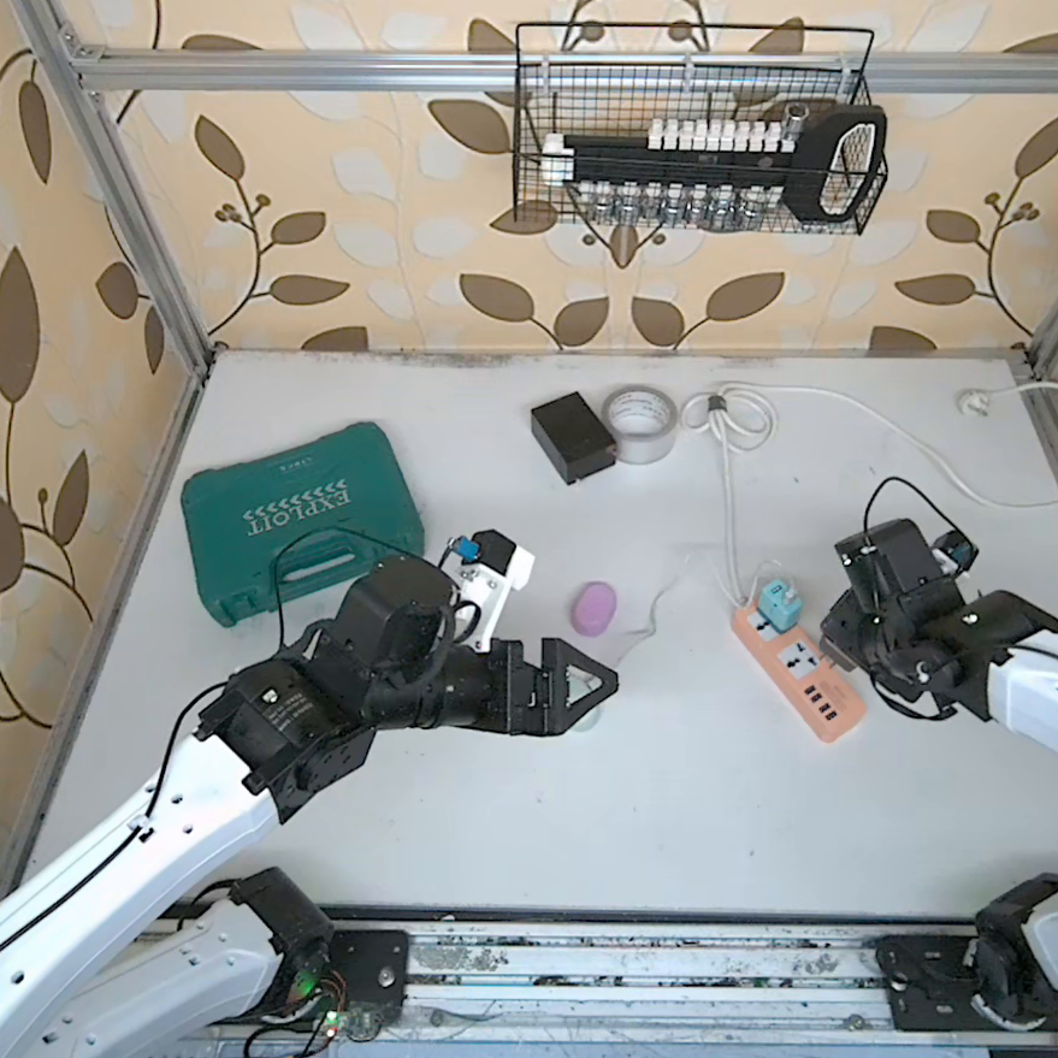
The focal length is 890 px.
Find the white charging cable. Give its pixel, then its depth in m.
(697, 575), 0.998 m
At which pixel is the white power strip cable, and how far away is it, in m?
(971, 403), 1.145 m
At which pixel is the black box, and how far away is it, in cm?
(580, 444), 107.9 cm
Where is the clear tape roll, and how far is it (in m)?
(643, 420), 1.148 m
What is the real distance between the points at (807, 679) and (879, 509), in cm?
28.3
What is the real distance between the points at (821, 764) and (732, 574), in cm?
21.8
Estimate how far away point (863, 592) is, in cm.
69.0
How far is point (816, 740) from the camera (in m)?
0.887
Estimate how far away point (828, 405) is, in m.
1.164
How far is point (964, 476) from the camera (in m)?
1.082
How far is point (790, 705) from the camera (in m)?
0.908
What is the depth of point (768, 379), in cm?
121.1
